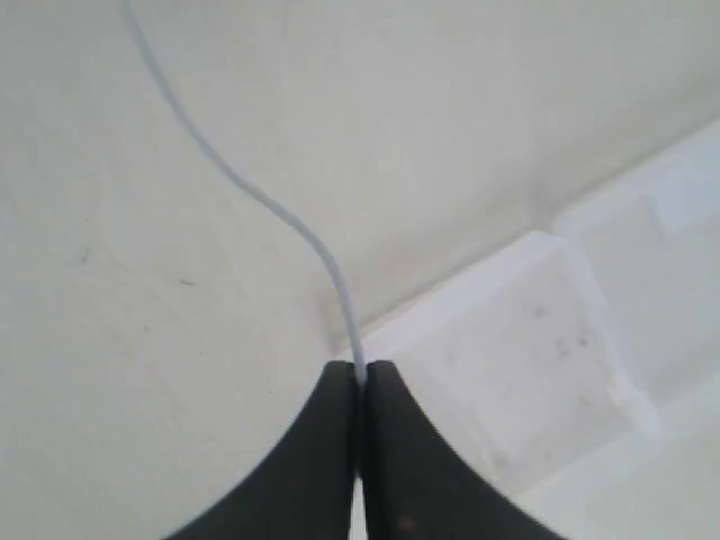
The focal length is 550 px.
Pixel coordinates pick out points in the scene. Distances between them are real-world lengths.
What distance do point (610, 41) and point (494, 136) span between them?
1.91 inches

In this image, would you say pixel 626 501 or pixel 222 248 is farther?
pixel 626 501

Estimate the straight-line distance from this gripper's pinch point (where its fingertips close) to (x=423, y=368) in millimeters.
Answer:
102

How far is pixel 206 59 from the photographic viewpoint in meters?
0.168

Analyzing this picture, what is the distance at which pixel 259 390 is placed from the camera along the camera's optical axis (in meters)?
0.209

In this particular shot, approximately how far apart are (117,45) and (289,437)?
0.431ft

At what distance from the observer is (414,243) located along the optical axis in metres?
0.201

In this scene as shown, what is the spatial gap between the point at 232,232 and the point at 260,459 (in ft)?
0.301

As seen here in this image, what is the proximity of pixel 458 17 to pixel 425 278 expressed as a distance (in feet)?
0.294

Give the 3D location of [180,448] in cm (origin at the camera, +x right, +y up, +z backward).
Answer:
(-6.7, -7.5, -20.9)

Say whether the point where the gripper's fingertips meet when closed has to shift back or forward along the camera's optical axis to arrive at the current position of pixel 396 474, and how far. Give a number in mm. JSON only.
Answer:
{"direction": "back", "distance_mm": 45}

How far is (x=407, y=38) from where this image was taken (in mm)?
176

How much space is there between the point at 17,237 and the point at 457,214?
14.6cm

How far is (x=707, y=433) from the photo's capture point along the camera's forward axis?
25.3 centimetres

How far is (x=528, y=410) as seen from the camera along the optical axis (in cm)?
23.2

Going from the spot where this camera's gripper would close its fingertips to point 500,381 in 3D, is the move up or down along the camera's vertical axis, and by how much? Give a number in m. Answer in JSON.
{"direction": "down", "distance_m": 0.022}

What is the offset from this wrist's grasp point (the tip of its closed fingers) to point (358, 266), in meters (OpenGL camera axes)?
(0.001, 0.025, -0.080)

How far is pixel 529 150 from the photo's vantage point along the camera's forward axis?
0.645 ft

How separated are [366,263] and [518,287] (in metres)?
0.061

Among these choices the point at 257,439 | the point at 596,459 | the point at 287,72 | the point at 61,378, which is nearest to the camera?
the point at 287,72

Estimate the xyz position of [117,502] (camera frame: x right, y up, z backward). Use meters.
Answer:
(-0.090, -0.095, -0.209)

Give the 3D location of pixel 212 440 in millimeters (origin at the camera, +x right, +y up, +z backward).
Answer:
(-55, -73, -211)

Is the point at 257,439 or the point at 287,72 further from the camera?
the point at 257,439

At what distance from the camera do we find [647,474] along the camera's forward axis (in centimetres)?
25.4

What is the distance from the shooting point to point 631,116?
0.651ft

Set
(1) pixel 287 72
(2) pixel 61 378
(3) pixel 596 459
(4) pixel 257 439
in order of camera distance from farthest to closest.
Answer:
(3) pixel 596 459 > (4) pixel 257 439 > (2) pixel 61 378 > (1) pixel 287 72

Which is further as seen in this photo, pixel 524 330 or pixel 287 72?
pixel 524 330
